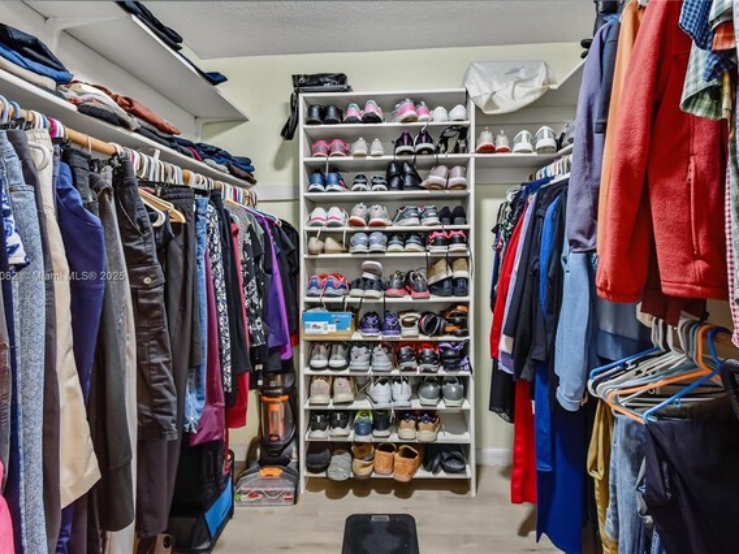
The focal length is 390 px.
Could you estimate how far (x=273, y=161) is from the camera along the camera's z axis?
93.4 inches

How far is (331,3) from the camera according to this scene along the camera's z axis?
1.89 metres

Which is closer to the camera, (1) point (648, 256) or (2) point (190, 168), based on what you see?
(1) point (648, 256)

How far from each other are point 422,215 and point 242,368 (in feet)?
3.91

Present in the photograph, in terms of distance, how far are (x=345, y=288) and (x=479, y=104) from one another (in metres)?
1.16

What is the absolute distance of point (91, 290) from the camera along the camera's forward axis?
0.83 metres

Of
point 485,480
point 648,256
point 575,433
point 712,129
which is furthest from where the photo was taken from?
point 485,480

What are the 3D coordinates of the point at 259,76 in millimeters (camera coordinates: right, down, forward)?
(-653, -1194, 2350)

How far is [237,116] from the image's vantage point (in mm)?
2297

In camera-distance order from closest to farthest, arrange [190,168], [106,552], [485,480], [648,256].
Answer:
[648,256]
[106,552]
[190,168]
[485,480]

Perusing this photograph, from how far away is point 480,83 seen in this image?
2.00m

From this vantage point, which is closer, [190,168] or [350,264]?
[190,168]

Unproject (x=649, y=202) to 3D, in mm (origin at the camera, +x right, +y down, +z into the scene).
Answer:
(476, -127, 663)

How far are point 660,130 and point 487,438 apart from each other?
205 centimetres

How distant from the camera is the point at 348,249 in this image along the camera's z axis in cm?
215

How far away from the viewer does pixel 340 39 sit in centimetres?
218

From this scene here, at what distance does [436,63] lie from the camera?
2258 millimetres

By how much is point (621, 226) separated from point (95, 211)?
3.52 ft

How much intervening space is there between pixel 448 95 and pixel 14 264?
1932mm

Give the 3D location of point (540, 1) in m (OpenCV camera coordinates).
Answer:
(0.82, -1.32, 1.87)

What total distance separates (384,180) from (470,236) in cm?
54

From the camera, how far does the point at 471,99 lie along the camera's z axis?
200 centimetres
